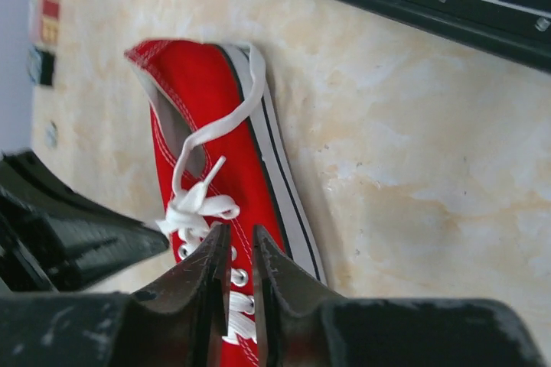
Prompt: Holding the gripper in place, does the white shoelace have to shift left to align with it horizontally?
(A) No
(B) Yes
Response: A

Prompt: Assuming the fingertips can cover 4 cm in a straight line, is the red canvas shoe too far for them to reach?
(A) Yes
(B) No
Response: A

